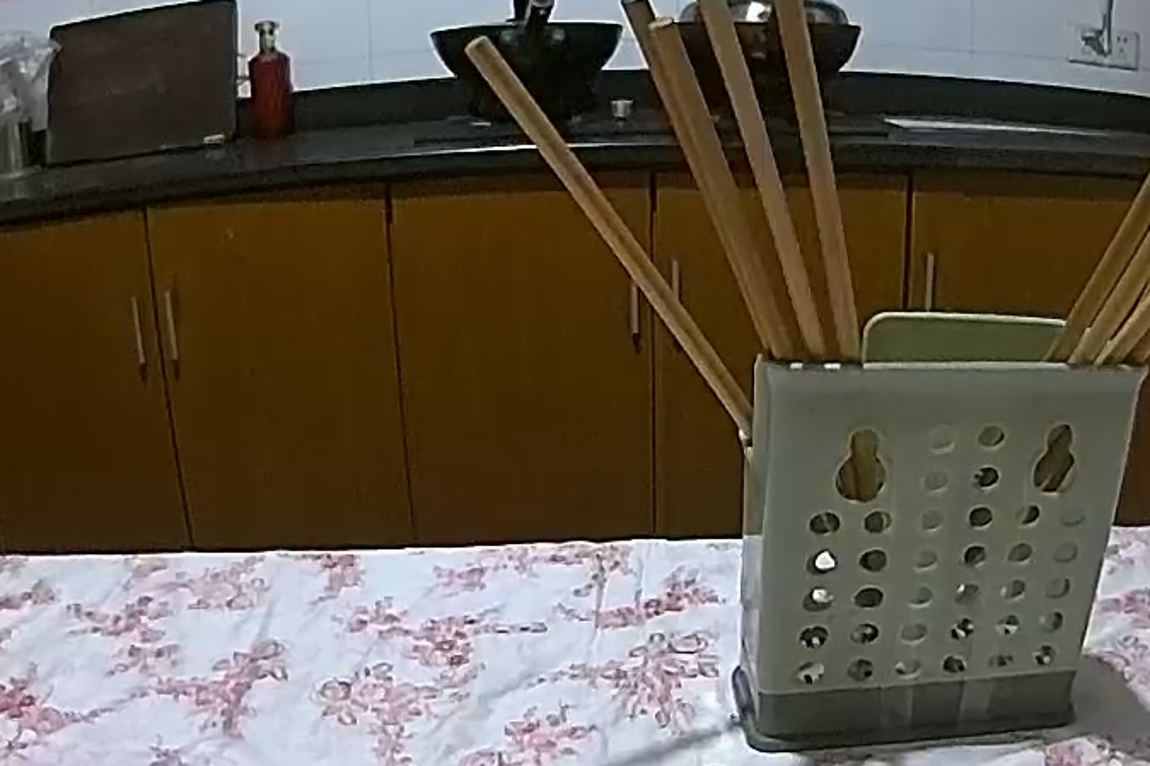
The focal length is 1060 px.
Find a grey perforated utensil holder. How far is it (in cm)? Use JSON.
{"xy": [934, 512], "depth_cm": 34.4}
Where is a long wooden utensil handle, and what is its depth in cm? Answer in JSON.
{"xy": [801, 58], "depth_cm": 25.3}
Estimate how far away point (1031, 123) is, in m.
1.959
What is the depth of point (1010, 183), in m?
1.470
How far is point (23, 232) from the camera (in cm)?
143.3
